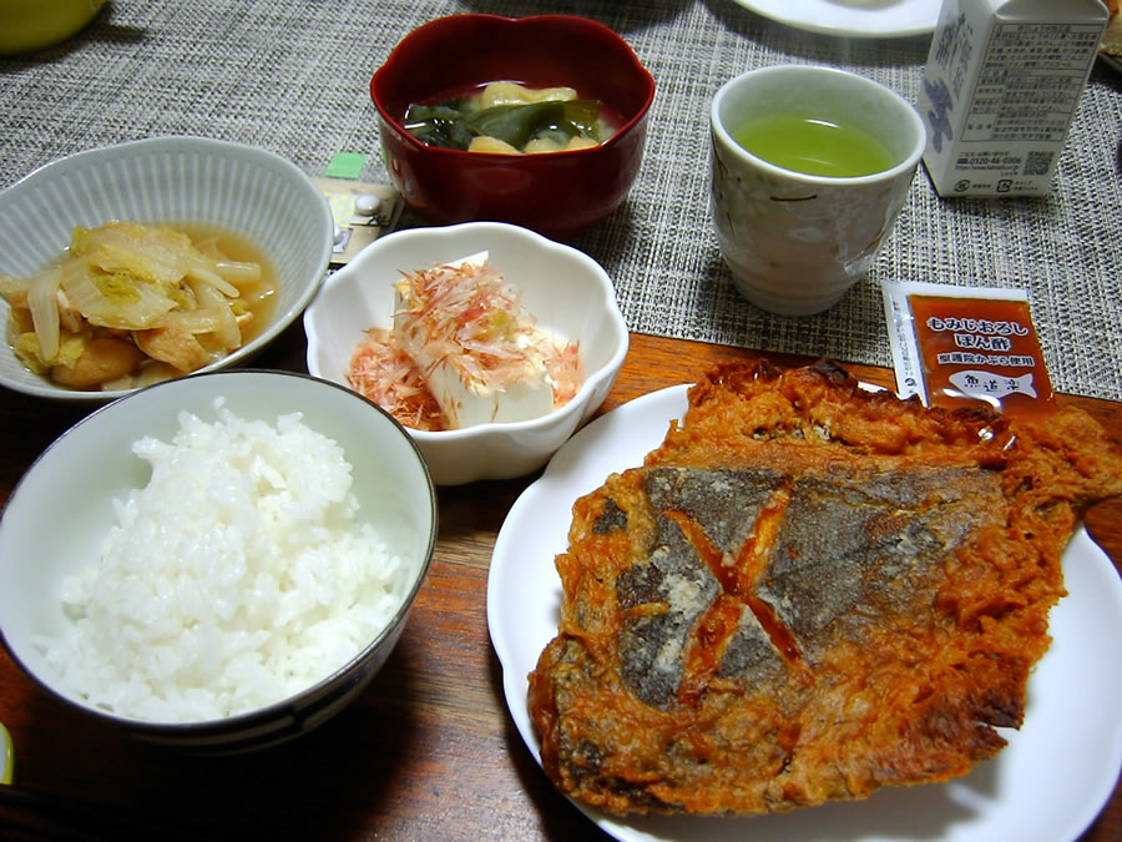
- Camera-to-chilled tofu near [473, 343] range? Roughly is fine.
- about 14 inches
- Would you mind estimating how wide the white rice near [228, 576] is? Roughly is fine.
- about 4 inches
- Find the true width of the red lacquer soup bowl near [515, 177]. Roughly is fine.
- about 4 inches
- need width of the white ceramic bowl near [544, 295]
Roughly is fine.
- about 4 inches
